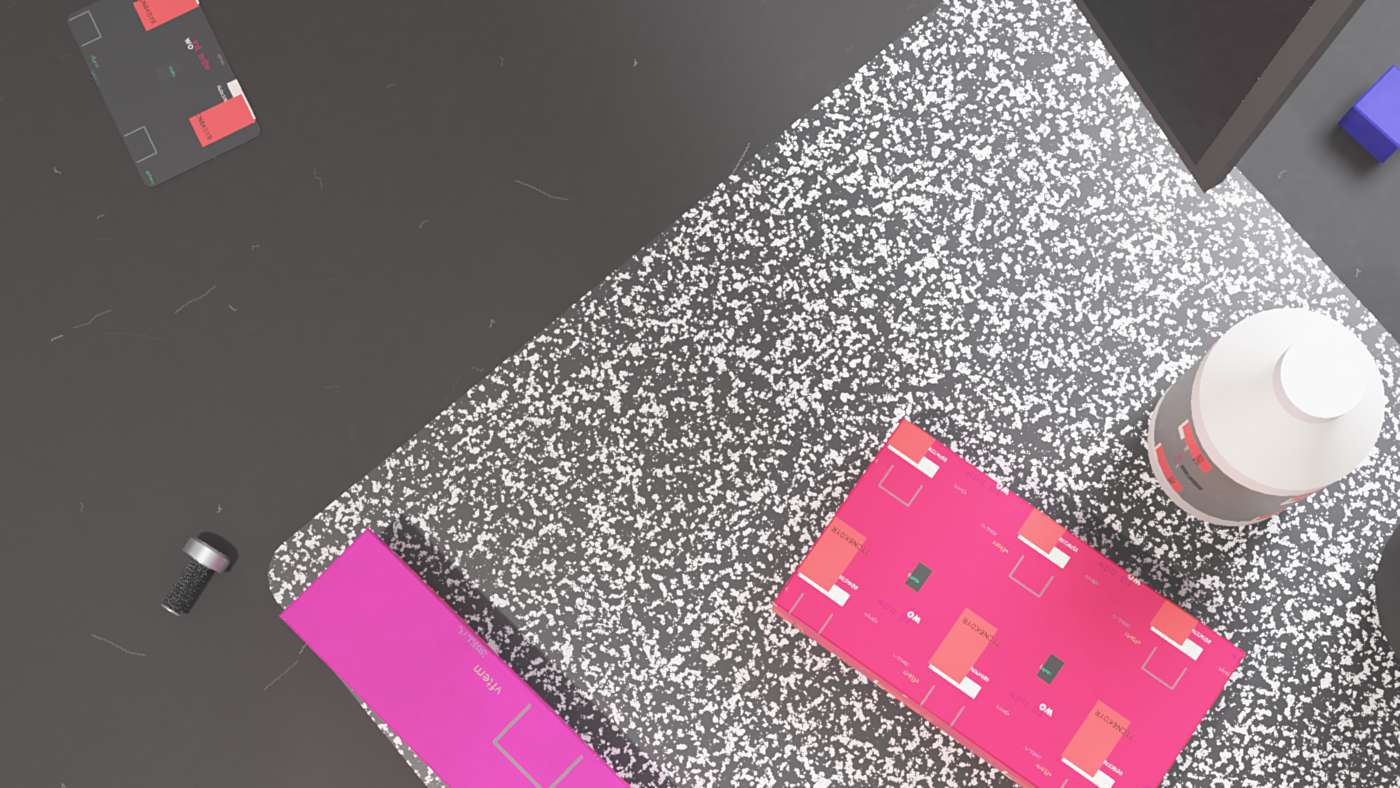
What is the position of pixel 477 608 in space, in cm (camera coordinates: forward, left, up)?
(95.4, 9.1, -8.8)

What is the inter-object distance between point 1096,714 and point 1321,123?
27.5 cm

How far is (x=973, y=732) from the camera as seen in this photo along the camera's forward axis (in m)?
0.907

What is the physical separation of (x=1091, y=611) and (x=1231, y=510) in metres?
0.068

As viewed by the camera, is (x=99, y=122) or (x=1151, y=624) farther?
(x=99, y=122)

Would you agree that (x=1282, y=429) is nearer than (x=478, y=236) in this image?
Yes

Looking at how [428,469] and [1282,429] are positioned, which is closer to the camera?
[1282,429]

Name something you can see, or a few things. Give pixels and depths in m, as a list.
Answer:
- bolt (195,573): 0.945 m
- bottle (1266,418): 0.834 m

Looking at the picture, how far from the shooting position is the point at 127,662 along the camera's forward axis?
95.2 cm

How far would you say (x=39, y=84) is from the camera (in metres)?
0.996

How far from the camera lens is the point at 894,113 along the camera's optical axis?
990 millimetres

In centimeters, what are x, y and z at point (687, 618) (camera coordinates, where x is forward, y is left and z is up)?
(95.2, 0.5, -9.2)

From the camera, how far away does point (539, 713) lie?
0.908 meters

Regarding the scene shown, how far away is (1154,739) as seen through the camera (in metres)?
0.906

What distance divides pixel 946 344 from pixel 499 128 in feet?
0.689

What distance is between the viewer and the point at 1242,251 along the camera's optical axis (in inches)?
38.49

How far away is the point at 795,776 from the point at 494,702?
0.127 metres

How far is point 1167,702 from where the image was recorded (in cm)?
90.8
